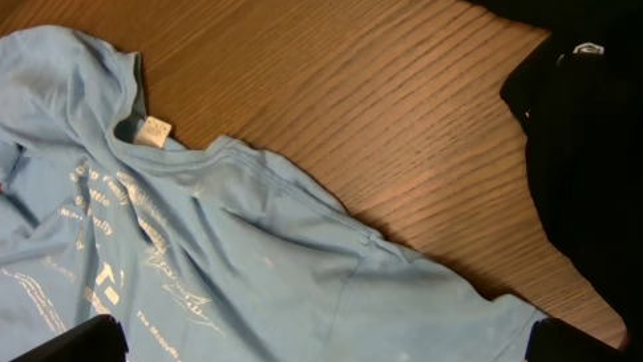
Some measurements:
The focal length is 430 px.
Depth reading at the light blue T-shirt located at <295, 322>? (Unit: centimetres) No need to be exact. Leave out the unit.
39
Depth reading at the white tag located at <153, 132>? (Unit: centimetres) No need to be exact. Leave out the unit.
41
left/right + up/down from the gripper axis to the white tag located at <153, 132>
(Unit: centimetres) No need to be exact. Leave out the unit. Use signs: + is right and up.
(-17, -6)
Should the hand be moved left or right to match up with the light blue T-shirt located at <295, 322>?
left
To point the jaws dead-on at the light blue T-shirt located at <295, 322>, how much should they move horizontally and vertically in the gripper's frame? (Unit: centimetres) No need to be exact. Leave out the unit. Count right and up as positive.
(-3, -20)
